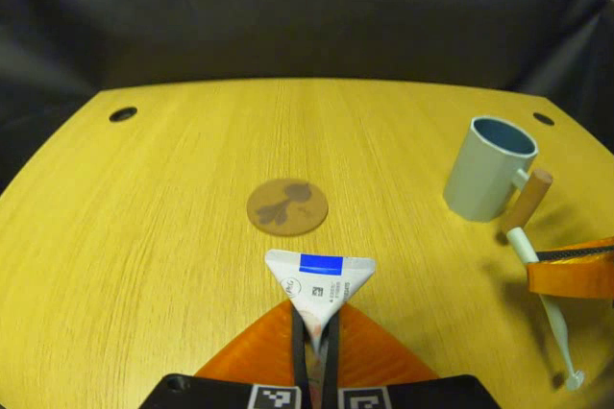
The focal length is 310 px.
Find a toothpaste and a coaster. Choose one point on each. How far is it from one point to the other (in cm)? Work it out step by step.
Toothpaste: at (321, 284), depth: about 12.8 cm
Coaster: at (286, 206), depth: about 30.0 cm
Difference in the image plane: about 3.9 cm
Depth difference = 30.0 - 12.8 = 17.2 cm
Distance = sqrt(difference in the image plane^2 + depth difference^2) = sqrt(3.9^2 + 17.2^2) = 17.6 cm
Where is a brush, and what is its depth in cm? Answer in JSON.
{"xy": [552, 305], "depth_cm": 15.4}
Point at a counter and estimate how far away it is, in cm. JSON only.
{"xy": [110, 286], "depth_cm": 20.3}
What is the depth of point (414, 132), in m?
0.45
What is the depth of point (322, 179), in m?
0.35
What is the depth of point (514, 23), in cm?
49.5
